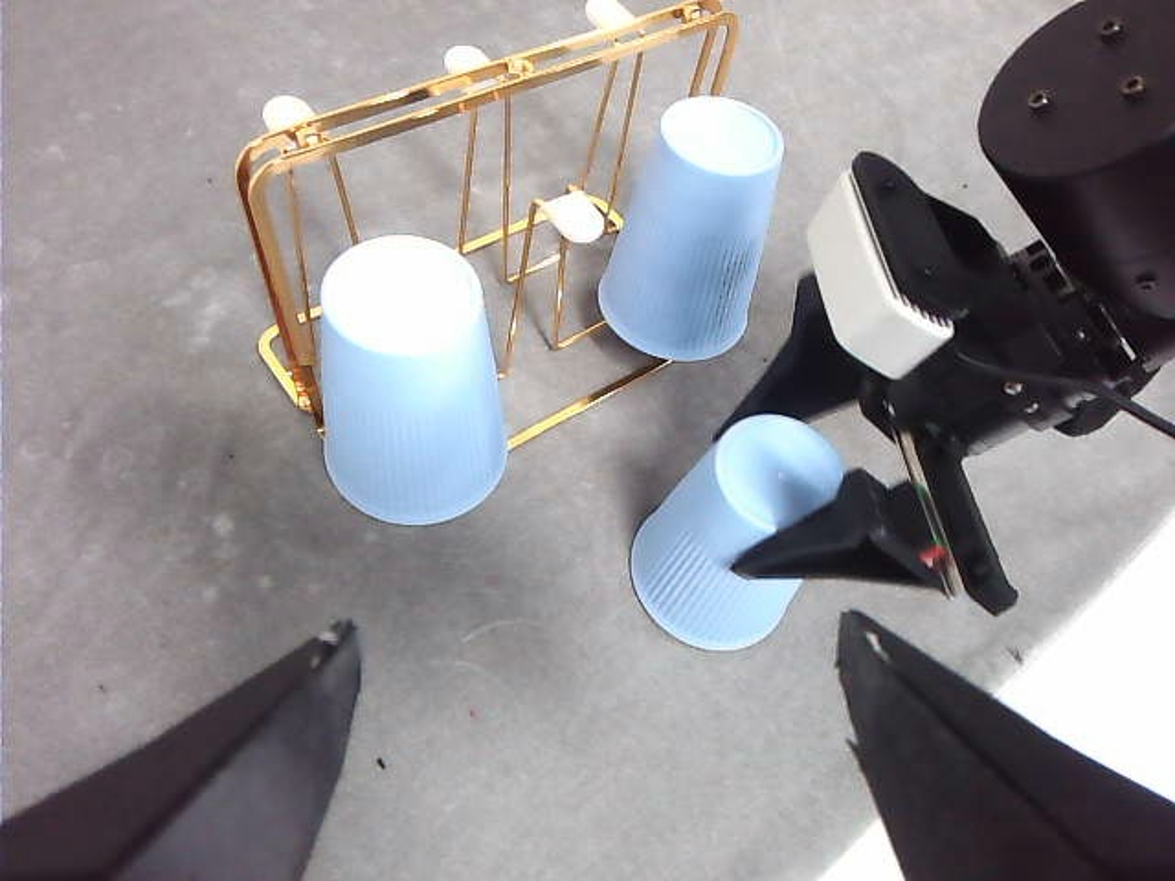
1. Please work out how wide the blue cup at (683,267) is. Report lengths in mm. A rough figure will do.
67
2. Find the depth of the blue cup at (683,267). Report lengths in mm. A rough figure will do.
398
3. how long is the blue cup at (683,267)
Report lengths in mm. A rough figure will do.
126
